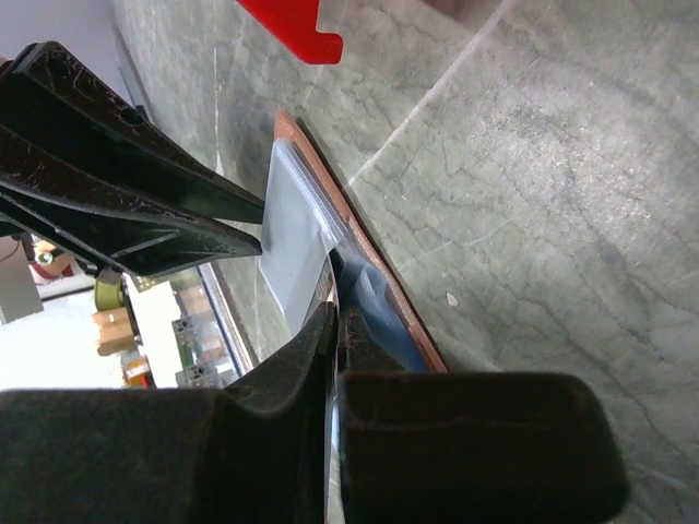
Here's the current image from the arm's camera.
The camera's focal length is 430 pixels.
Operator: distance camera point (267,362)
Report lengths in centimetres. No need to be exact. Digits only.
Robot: 9
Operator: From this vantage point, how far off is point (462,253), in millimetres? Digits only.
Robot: 110
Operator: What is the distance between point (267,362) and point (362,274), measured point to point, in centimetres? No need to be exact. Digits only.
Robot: 6
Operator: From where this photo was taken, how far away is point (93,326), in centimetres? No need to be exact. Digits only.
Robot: 293
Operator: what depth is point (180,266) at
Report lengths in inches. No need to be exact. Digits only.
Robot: 9
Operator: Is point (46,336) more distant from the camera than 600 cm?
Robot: no
